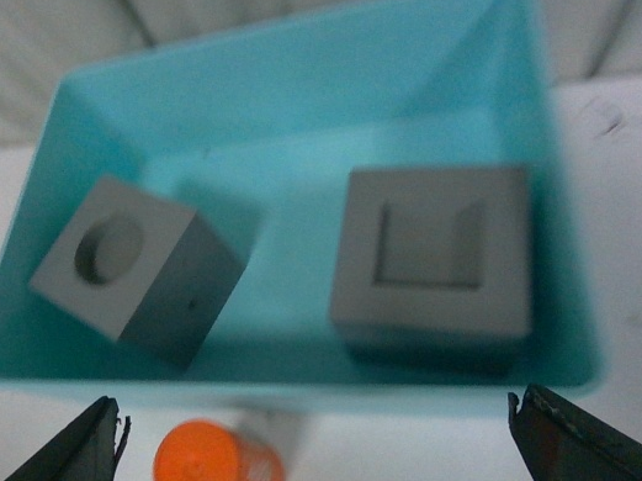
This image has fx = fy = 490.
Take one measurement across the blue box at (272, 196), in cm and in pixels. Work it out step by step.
Physical size ≈ 31.3 cm
Edges: (18, 208), (566, 184)
Size in the image = sqrt((566 - 18)^2 + (208 - 184)^2) = 549 px
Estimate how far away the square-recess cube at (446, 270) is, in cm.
22.4
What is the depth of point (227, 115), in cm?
38.5
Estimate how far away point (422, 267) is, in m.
0.249
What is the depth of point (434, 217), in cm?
25.5
